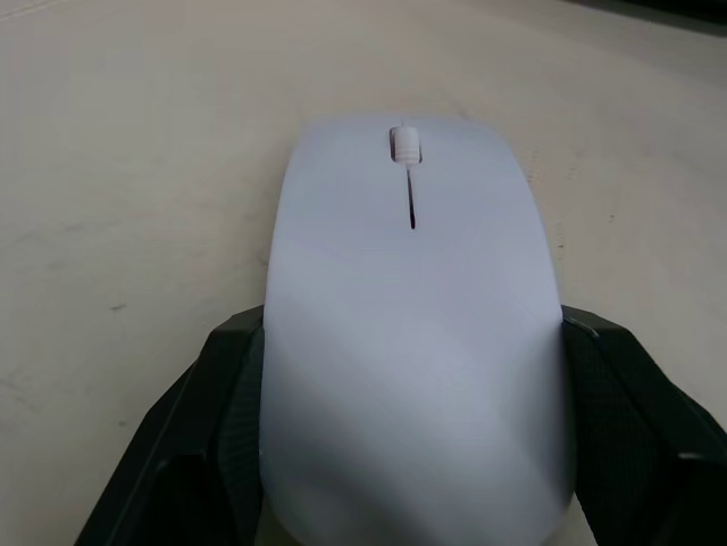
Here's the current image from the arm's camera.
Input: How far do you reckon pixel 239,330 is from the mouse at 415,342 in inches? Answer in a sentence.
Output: The distance separating pixel 239,330 and the mouse at 415,342 is roughly 1.2 inches.
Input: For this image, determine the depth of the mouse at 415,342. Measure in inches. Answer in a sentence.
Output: From the lens, the mouse at 415,342 is about 3.0 inches away.
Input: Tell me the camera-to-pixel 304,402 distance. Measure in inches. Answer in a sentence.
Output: In camera coordinates, pixel 304,402 has a depth of 2.9 inches.
